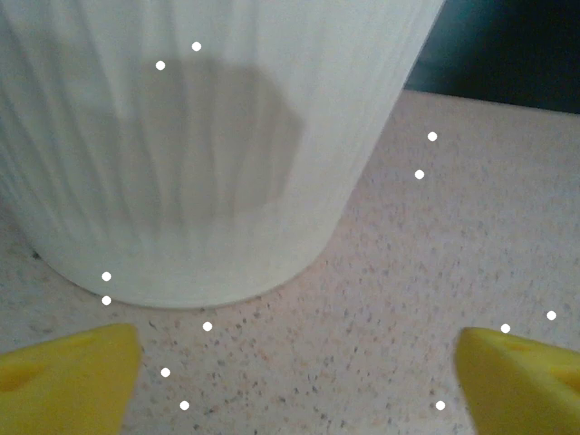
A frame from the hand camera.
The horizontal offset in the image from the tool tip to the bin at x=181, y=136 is 3.7 cm to the left.
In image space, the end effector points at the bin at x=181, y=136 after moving up.
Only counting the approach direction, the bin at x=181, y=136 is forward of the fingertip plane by 4.5 cm.
